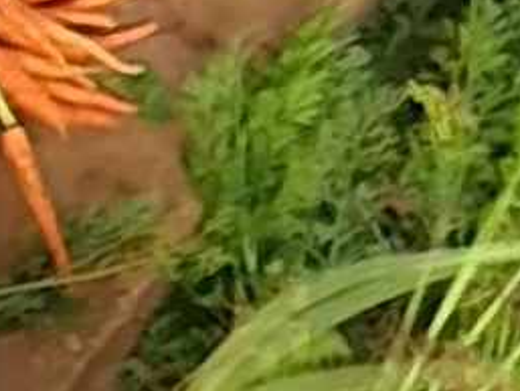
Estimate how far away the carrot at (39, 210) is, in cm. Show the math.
Endpoints: (9, 126), (63, 276)
True span ≈ 8.2 cm
Apparent span = √((63 − 9)² + (276 − 126)²) = 159 px
Focal length ≈ 1330 px
Depth = focal length × true span ÷ apparent span = 1330 × 8.2 ÷ 159 = 68.6 cm
